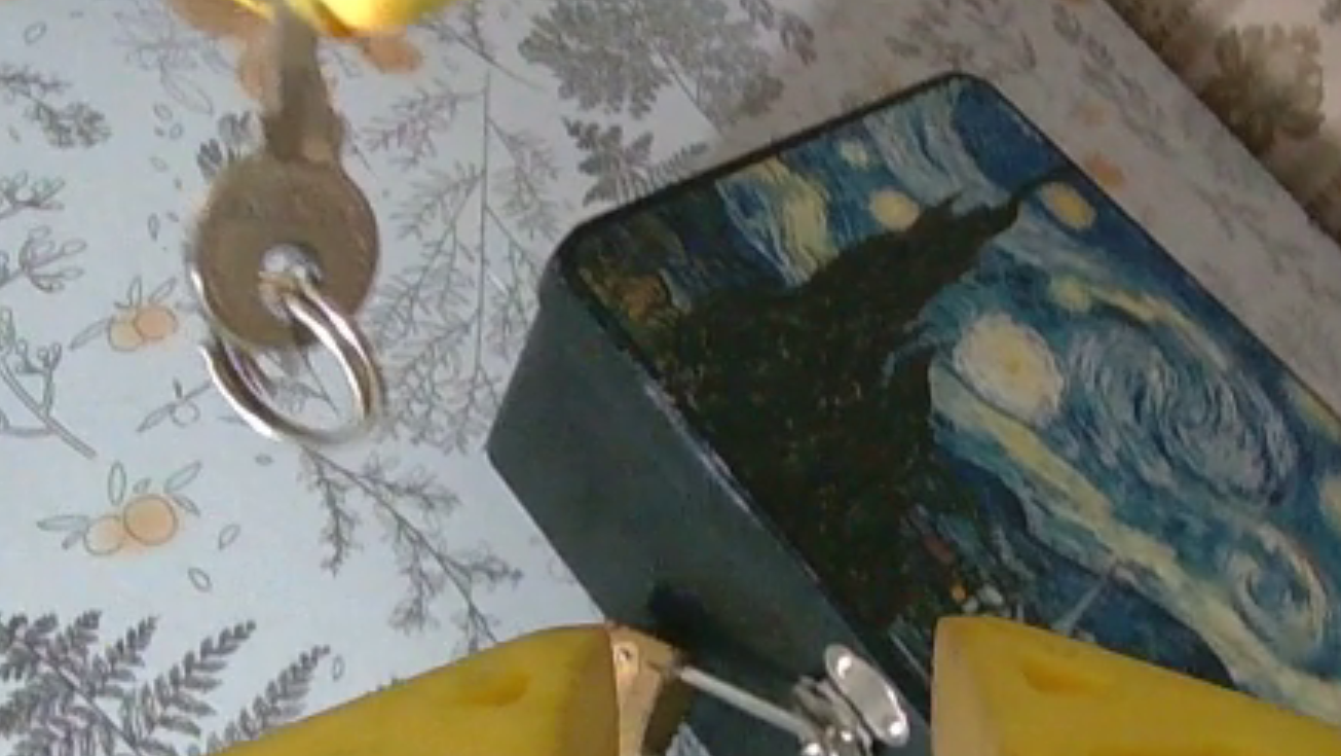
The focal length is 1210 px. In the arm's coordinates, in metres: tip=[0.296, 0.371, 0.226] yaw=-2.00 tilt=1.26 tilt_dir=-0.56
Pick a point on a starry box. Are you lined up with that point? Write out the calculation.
Starry box: at (1062, 378)
Spot straight below the gripper: below the image
Gap right in the image: about 0.130 m
Gap up in the image: about 0.151 m
Image right, in the arm's axes = (cos(yaw), sin(yaw)) = (cos(-2.00), sin(-2.00)) = (-0.416, -0.909)
Image up, in the arm's axes = (-sin(yaw), cos(yaw)) = (0.909, -0.416)
Move = gap right * image right + gap up * image up = 0.130 * (-0.416, -0.909) + 0.151 * (0.909, -0.416) = (0.083, -0.181) m
Target = tip + move = (0.296, 0.371) + (0.083, -0.181) = (0.379, 0.190) m
Distance to move = sqrt(0.083^2 + (-0.181)^2) = 0.199 m
Lined up (within 0.02 m)? 0.199 >= 0.02, so no
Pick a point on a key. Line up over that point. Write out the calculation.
Key: at (288, 177)
Spot straight below the gripper: below the image
Gap right in the image: about -0.044 m
Gap up in the image: about 0.023 m
Image right, in the arm's axes = (cos(yaw), sin(yaw)) = (cos(-2.00), sin(-2.00)) = (-0.416, -0.909)
Image up, in the arm's axes = (-sin(yaw), cos(yaw)) = (0.909, -0.416)
Move = gap right * image right + gap up * image up = -0.044 * (-0.416, -0.909) + 0.023 * (0.909, -0.416) = (0.039, 0.030) m
Target = tip + move = (0.296, 0.371) + (0.039, 0.030) = (0.335, 0.401) m
Distance to move = sqrt(0.039^2 + 0.030^2) = 0.049 m
Lined up to begin with (within 0.02 m)? 0.049 >= 0.02, so no
